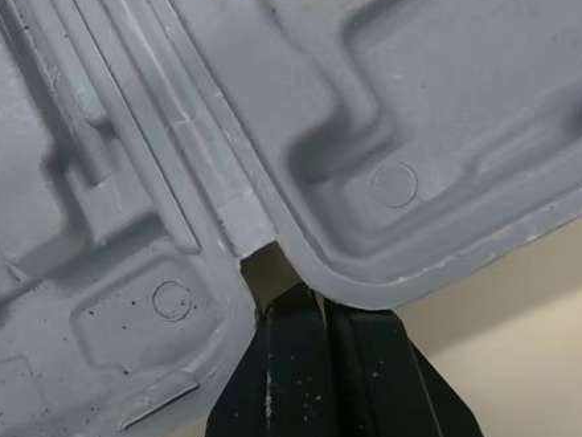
Is distance camera to the spot at (562, 201) smaller than 20 cm?

yep

What's the range from the camera to the spot at (169, 322)? Answer in cm. Roughly is fine.

10 cm

How far away from the viewer does the spot at (77, 326) sit? Answer in cm. Roughly is fine.

11 cm

